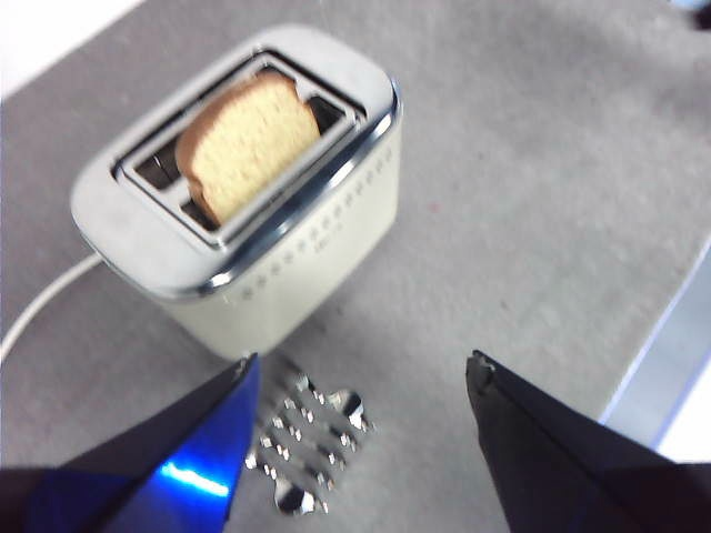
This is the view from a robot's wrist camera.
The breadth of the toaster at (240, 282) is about 25.4 cm.
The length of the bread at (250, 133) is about 10.2 cm.
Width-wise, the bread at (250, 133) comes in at 6.9 cm.
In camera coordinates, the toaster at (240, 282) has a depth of 35.3 cm.
